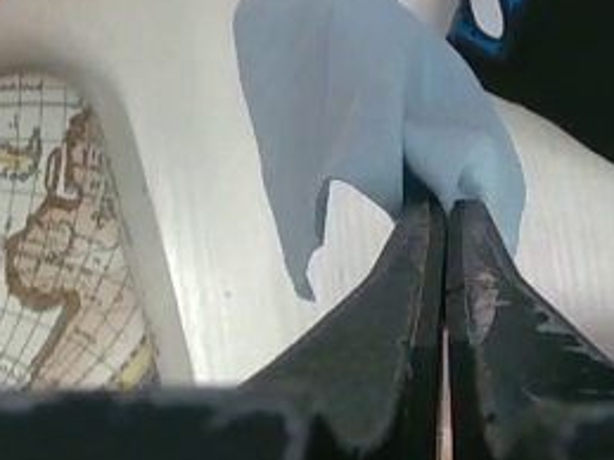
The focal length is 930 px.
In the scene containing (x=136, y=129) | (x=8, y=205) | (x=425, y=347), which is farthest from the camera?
(x=136, y=129)

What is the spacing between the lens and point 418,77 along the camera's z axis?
0.490 ft

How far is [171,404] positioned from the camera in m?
0.036

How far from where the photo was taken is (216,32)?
31.4cm

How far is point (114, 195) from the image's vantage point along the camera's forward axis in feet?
0.984

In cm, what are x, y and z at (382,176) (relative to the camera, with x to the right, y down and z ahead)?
(1.2, -0.9, 14.8)

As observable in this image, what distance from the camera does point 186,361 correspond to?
0.332m

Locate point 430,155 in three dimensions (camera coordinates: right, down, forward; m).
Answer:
(0.019, -0.012, 0.144)

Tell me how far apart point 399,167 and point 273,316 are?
188mm

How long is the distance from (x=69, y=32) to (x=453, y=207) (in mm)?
215

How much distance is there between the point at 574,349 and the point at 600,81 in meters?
0.232

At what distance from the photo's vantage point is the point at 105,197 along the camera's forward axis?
0.968 feet

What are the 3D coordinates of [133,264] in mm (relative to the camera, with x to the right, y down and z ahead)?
(-53, 10, 305)

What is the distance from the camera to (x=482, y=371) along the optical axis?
0.081m

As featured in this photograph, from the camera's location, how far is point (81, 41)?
315 mm

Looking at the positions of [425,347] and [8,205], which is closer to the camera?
[425,347]

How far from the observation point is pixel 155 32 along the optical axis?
31.5cm

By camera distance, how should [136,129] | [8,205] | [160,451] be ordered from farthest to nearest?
[136,129]
[8,205]
[160,451]

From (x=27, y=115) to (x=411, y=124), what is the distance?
6.80 inches

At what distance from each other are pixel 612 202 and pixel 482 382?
0.266m

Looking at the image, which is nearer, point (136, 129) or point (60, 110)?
point (60, 110)

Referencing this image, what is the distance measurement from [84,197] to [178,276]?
0.162 ft

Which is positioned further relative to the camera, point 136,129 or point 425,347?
point 136,129
